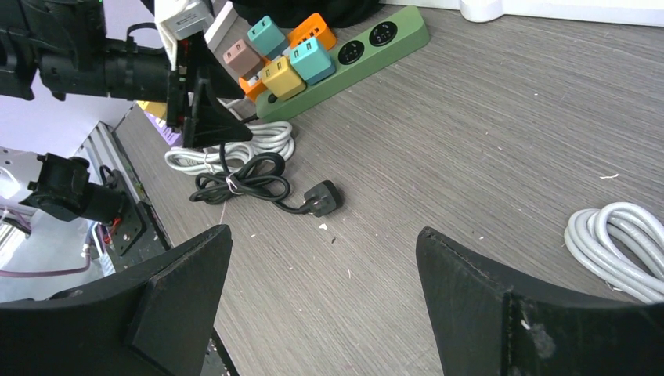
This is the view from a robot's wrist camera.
How big is the gap between the gripper tips and the yellow plug @ 279,77? -> about 31.6 centimetres
How far is the black plug @ 323,203 from where the picture was taken? -> about 37.6 centimetres
